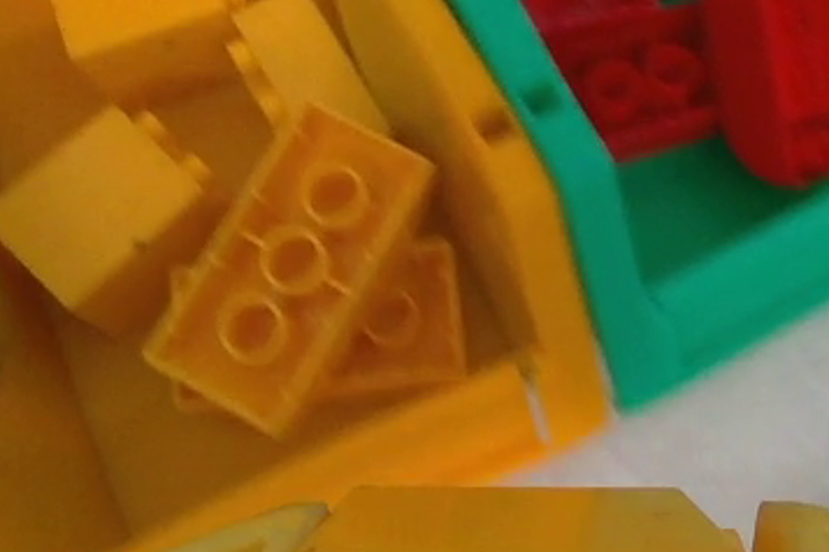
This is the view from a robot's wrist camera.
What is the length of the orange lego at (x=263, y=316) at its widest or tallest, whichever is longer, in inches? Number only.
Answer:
2.5
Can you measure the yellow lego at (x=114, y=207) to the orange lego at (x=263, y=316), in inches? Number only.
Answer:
1.8
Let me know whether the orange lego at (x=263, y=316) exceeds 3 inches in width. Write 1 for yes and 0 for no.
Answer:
0
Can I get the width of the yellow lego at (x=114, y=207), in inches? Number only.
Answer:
1.6
